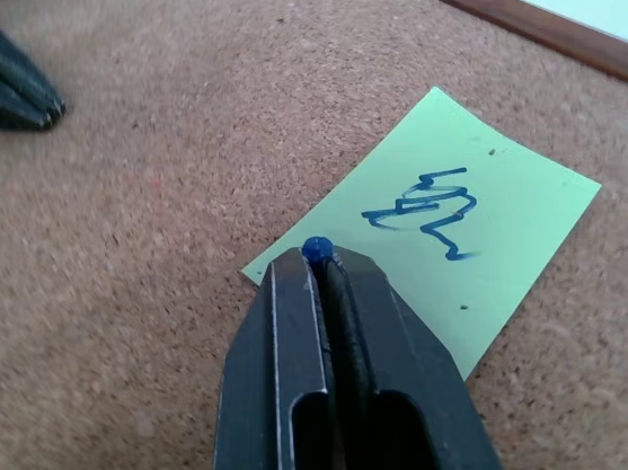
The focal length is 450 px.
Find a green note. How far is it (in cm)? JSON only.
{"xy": [459, 211], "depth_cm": 11.3}
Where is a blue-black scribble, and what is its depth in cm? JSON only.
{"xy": [406, 205], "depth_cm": 11.6}
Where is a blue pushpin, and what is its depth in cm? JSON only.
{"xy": [318, 247], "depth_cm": 10.4}
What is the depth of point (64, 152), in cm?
14.1
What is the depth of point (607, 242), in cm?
10.6
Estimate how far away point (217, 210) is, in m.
0.122
